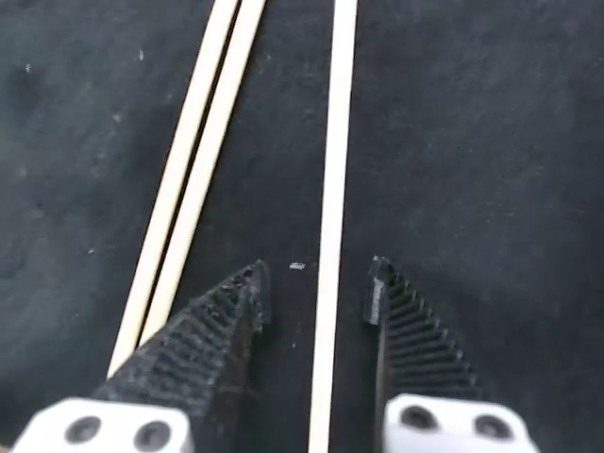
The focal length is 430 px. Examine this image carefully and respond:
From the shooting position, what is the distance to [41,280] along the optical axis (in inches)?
5.77

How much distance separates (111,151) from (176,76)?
0.105ft

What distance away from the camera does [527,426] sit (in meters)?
0.14

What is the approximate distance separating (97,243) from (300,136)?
7.6cm

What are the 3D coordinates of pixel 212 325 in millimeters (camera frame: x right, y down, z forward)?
(-20, 26, 105)

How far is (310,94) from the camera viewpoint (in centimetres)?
13.3

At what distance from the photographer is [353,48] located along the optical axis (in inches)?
5.15

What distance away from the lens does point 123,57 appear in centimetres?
13.7

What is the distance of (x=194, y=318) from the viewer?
0.11 meters

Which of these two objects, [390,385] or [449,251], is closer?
[390,385]

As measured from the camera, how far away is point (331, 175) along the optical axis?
0.443 feet

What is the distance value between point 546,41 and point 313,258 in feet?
0.31

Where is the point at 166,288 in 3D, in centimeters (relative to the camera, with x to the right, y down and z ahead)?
(-4.3, 2.2, 14.1)

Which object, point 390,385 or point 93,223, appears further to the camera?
point 93,223

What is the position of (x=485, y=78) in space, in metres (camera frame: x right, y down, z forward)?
(0.056, -0.042, 0.128)

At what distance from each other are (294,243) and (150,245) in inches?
1.87

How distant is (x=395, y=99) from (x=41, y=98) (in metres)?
0.11

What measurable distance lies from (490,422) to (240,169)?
0.10m

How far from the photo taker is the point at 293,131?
13.5cm

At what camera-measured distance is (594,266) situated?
13.1cm
